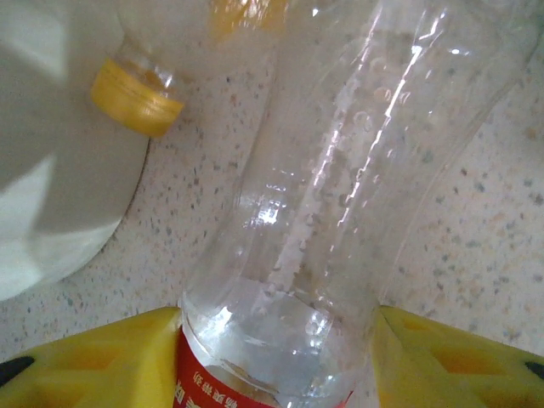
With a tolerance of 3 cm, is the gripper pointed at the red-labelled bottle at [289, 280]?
Yes.
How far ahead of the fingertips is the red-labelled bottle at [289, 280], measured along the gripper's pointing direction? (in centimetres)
It's 3.4 cm.
